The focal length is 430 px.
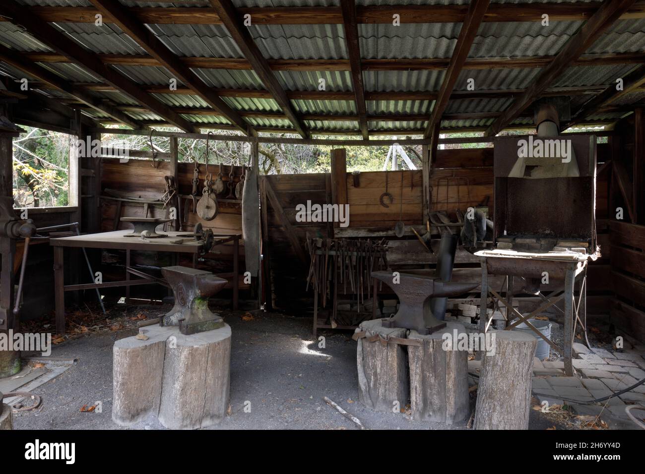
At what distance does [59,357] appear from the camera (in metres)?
4.93

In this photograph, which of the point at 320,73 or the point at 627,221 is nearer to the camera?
the point at 320,73

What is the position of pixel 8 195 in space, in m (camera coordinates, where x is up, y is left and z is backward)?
(0.49, 3.64, -5.01)

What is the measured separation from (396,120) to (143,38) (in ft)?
12.0

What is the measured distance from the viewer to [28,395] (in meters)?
4.02

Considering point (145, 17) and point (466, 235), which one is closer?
point (145, 17)

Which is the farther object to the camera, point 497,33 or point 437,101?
point 437,101

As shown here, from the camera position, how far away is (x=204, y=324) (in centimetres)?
385

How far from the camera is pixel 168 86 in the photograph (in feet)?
19.0

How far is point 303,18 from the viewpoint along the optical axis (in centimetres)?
380

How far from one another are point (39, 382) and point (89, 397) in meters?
0.78

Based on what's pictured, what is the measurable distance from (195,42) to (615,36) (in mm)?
4146

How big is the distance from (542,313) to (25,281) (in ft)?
25.3

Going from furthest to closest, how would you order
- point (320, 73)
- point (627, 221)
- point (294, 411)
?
point (627, 221), point (320, 73), point (294, 411)

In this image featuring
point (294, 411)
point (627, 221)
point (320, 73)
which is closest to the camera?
point (294, 411)

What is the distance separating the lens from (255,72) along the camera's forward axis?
4840 millimetres

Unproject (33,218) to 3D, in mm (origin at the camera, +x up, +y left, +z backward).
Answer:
(257, 4088, -6125)

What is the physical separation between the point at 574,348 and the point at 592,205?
1.95 m

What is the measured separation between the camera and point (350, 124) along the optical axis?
6.92 meters

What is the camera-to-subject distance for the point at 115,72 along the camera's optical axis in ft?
17.5

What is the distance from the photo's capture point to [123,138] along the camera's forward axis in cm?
1333

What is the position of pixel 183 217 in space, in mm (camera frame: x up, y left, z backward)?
(336, 2388, -7418)

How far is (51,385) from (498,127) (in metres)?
6.58
